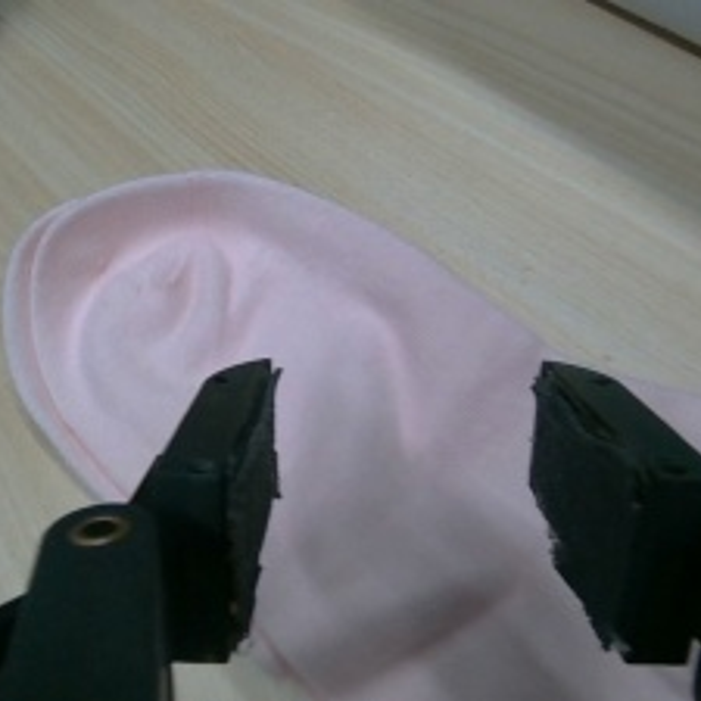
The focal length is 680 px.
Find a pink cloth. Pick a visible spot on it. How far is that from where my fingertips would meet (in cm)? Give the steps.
Where the fingertips would meet: pixel (401, 413), depth ≈ 11.2 cm
Pink cloth: pixel (191, 272), depth ≈ 17.2 cm
Forward = object depth - fingertip depth = 17.2 - 11.2 = 6.0 cm
Right of the fingertips ≈ -4.8 cm
Down from the fingertips ≈ -3.2 cm
Distance = √(forward² + right² + down²) = √(6.0² + (-4.8)² + (-3.2)²) = 8.3 cm
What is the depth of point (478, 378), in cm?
14.5
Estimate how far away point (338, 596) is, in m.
0.13
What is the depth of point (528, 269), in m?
0.15
